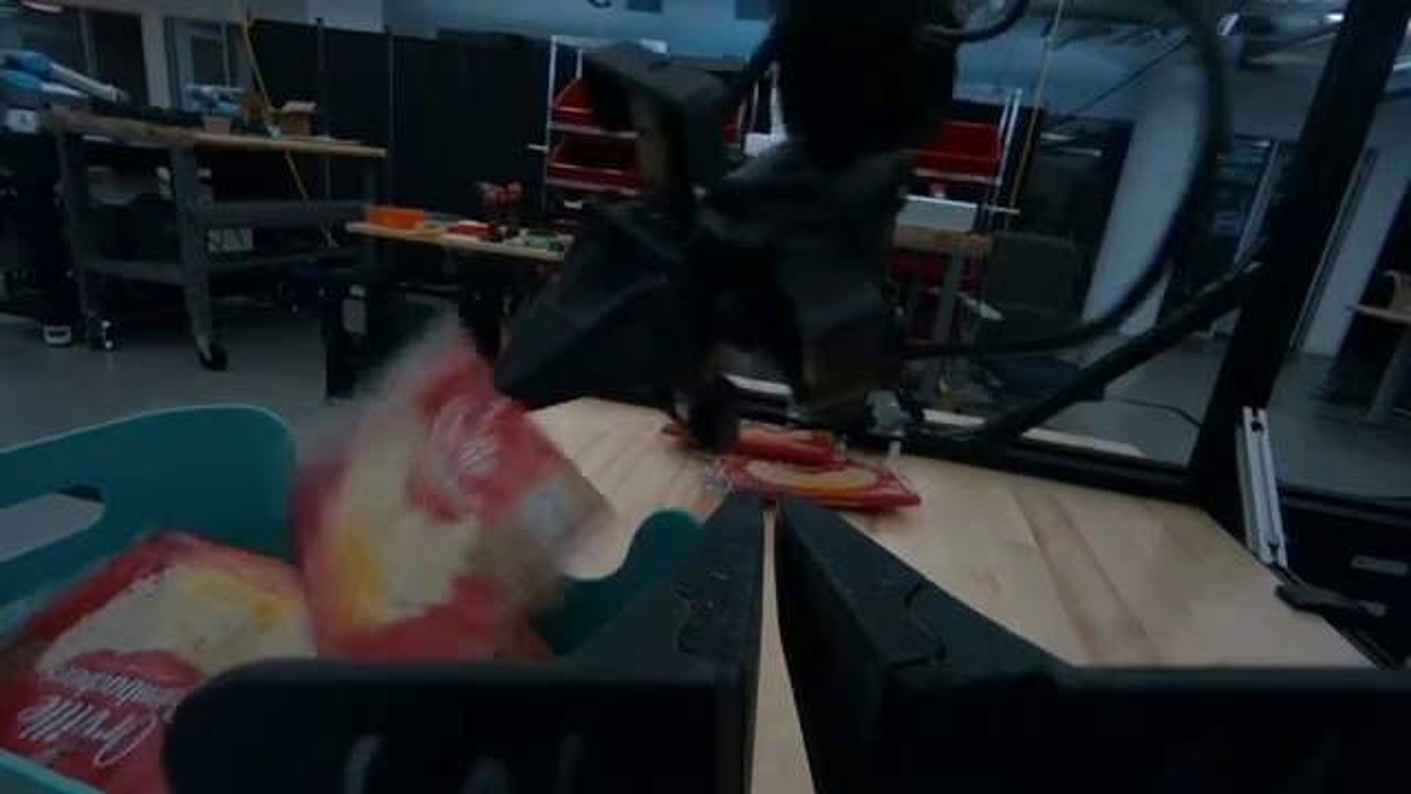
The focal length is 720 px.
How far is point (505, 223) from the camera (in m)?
3.040
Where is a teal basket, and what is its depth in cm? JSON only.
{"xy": [188, 466], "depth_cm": 32.9}
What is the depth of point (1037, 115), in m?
4.387
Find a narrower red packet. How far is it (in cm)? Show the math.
Position in the image: (849, 484)
Endpoints: (715, 470), (913, 489)
Size in the image = √((913 − 715)² + (489 − 470)²) = 199 px
Physical size ≈ 17.1 cm
Distance from the camera = focal length × physical size ÷ size in the image = 720 × 17.1 ÷ 199 = 61.9 cm
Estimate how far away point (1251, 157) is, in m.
4.297
